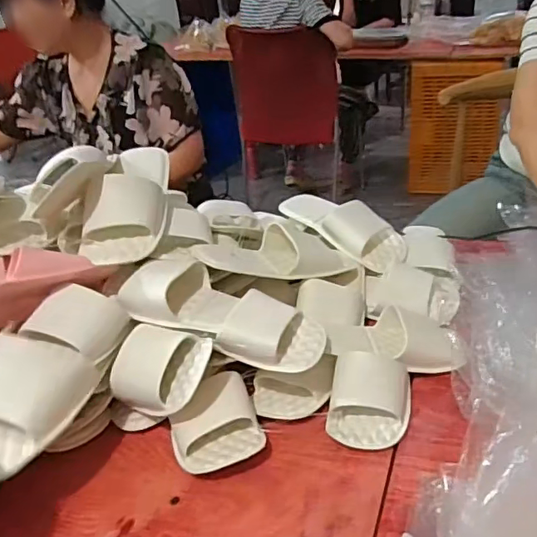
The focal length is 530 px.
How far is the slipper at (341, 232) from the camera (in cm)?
94.9
